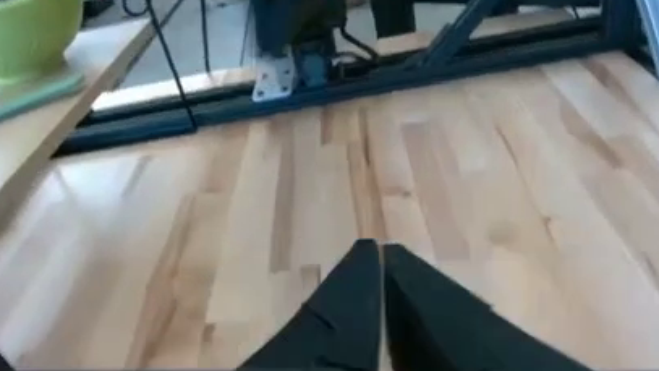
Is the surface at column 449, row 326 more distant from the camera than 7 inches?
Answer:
No.
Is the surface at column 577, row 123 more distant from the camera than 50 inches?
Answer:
No.
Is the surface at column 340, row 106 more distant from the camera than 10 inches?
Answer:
Yes.
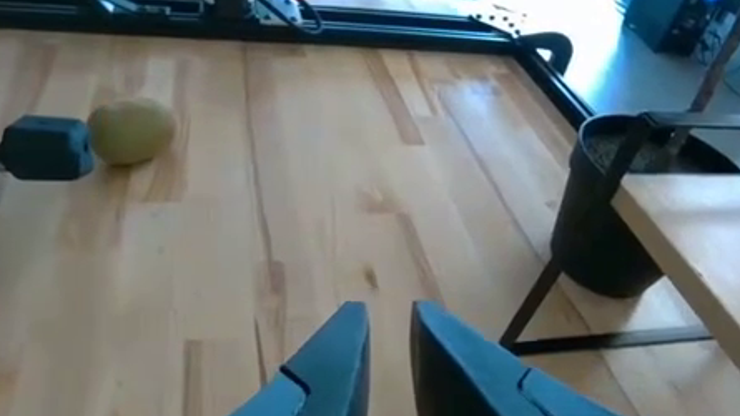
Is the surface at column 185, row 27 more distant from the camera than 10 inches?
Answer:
Yes.
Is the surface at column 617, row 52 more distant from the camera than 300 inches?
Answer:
No.
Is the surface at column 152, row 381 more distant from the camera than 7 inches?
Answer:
Yes.
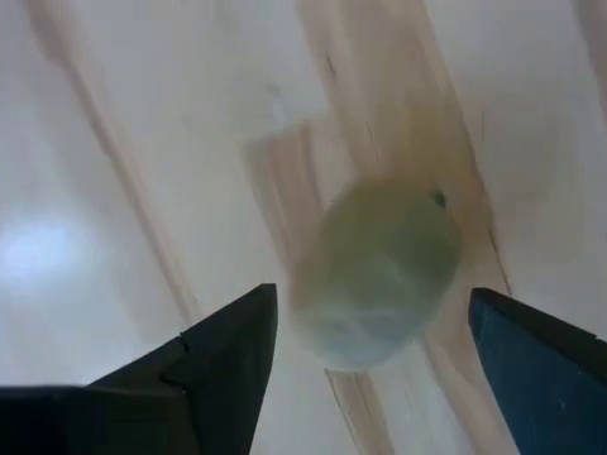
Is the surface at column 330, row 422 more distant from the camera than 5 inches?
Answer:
Yes.
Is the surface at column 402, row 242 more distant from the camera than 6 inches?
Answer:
No.
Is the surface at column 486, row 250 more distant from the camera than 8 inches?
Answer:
No.
